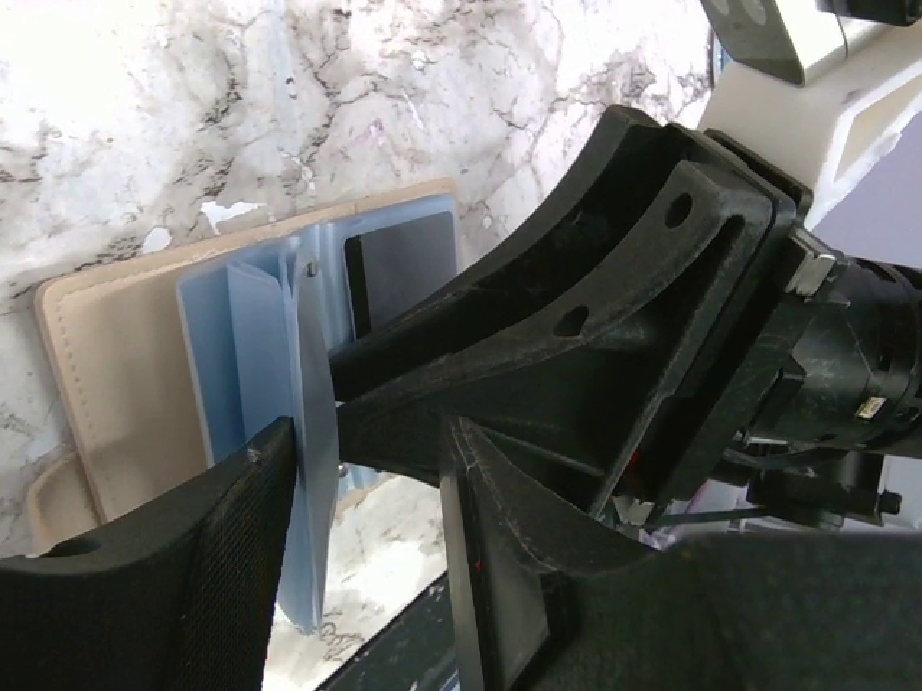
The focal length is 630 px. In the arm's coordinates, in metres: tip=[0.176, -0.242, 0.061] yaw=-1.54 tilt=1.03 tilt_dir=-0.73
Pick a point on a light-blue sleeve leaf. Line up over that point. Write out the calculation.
Light-blue sleeve leaf: at (312, 416)
Spot straight below the gripper: (316, 415)
Error right in the picture ≈ -0.002 m
Error up in the picture ≈ 0.000 m
Picture right, in the arm's axes = (cos(yaw), sin(yaw)) = (cos(-1.54), sin(-1.54)) = (0.031, -1.000)
Picture up, in the arm's axes = (-sin(yaw), cos(yaw)) = (1.000, 0.031)
Move = error right × picture right + error up × picture up = -0.002 × (0.031, -1.000) + 0.000 × (1.000, 0.031) = (0.000, 0.002) m
New position = tip + move = (0.176, -0.242) + (0.000, 0.002) = (0.176, -0.240) m
Distance to move = √(0.000² + 0.002²) = 0.002 m
Lined up already (within 0.02 m)? 0.002 < 0.02, so yes
